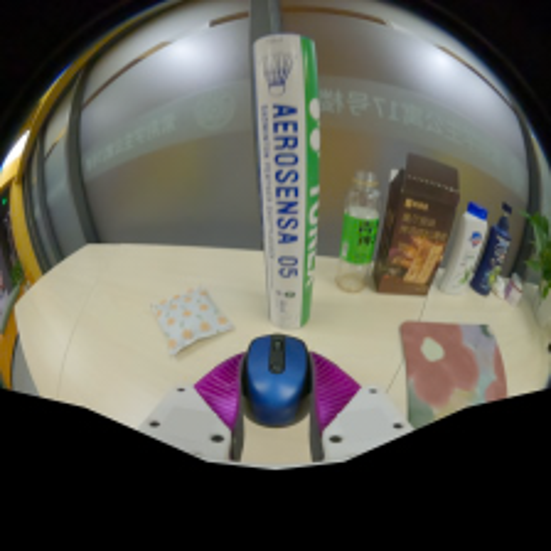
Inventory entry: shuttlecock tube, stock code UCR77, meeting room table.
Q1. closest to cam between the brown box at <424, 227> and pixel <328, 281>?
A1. the brown box at <424, 227>

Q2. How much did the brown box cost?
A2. The photo doesn't show its price, so I can't tell.

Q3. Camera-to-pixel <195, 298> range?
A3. 34.8 cm

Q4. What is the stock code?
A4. UCR77

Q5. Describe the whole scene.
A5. A gripper with purple ribbed fingers is at a light wooden table, with a blue computer mouse between its fingers. On the table are a tall white and green tube, a small patterned packet, a bottle with a green label, a brown box, two more bottles and a flat floral mat. Behind it is a frosted glass partition, with a green plant at the right edge.

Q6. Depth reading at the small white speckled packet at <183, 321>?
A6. 30.2 cm

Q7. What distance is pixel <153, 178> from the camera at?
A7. 55.9 cm

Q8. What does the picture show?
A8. It shows a wide-angle view of a gripper around a blue mouse at a table holding a tall tube, bottles, a box and other small items.

